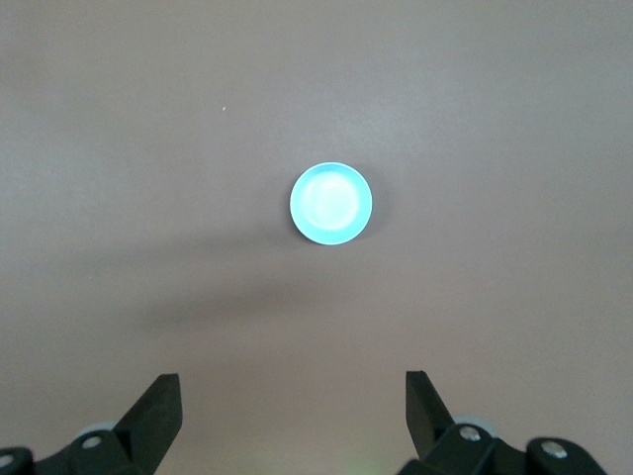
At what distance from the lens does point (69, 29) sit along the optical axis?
0.56 meters

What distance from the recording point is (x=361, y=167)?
0.59 metres

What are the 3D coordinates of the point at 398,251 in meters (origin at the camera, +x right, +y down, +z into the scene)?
(0.127, 0.021, 0.616)

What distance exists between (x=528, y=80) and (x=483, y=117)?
0.283 feet

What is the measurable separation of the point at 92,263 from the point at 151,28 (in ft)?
1.22

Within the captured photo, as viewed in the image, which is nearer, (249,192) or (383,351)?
(249,192)

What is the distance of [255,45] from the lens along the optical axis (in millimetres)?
563

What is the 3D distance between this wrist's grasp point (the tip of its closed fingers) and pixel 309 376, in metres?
0.51

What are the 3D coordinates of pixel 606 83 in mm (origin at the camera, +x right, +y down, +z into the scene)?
(439, -237, 579)

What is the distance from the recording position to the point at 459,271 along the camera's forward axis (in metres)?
0.62

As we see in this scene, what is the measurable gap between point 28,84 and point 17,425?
0.56m

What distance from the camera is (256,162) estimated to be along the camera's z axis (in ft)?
1.94

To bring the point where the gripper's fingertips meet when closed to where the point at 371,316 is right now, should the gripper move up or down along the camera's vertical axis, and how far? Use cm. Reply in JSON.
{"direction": "down", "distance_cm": 6.8}

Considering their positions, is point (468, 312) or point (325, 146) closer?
point (325, 146)

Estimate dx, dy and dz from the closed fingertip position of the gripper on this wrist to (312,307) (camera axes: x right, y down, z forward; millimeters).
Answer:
(-1, 52, 465)

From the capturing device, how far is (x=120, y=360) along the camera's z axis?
2.089ft

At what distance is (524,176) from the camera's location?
1.968ft

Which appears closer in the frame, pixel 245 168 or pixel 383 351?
pixel 245 168

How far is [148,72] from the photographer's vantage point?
0.57 m

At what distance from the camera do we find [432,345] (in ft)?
2.11

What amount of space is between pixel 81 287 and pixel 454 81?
67.1cm

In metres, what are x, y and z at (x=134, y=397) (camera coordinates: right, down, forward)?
(-0.315, 0.269, 0.646)

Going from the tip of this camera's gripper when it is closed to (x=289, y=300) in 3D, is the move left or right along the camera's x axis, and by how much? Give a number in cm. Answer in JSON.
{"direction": "left", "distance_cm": 3.8}

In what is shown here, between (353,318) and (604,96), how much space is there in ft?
1.71

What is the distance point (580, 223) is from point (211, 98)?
2.016ft
